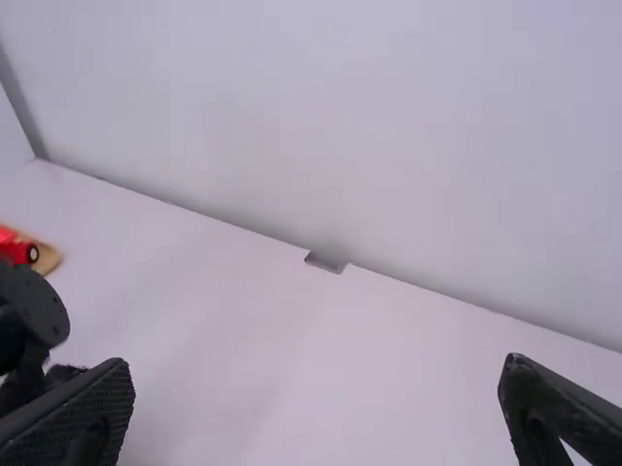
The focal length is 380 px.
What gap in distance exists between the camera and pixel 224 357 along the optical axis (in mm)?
466

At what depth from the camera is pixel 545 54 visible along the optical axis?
379 mm

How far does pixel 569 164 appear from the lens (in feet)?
1.380

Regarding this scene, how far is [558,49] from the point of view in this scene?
0.373 m

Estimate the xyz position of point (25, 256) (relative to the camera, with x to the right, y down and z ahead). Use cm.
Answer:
(-43.3, 2.9, 57.1)

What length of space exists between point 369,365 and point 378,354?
20 mm

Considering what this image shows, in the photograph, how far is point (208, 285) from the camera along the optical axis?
1.856ft

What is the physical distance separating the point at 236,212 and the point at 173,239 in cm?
12.2

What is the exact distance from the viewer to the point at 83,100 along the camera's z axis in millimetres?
730

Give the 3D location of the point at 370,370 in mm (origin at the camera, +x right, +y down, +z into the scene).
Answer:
(71, 160, 458)

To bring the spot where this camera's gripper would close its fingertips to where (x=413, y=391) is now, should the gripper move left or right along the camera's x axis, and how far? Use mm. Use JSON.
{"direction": "right", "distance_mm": 116}

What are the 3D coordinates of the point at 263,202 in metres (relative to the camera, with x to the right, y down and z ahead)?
(-0.083, -0.061, 0.659)

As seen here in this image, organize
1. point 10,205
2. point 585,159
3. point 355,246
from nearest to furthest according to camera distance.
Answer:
point 585,159 < point 355,246 < point 10,205

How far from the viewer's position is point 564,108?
395 millimetres

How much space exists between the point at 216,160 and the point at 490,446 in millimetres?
562

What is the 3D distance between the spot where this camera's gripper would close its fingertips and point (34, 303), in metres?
0.218

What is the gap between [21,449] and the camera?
0.201ft

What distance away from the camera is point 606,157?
15.80 inches

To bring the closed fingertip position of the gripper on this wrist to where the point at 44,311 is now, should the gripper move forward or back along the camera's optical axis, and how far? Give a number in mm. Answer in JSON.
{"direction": "forward", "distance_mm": 142}

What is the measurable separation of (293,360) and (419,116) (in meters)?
0.338

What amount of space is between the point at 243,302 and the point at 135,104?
0.415 metres

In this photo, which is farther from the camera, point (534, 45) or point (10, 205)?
point (10, 205)

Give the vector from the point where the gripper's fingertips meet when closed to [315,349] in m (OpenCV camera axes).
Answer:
(0.003, 0.106, 0.385)

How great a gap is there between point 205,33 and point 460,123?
37.1 cm

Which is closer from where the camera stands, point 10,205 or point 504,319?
point 504,319

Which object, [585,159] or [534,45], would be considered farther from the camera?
[585,159]

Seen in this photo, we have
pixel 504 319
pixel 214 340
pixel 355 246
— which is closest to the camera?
pixel 214 340
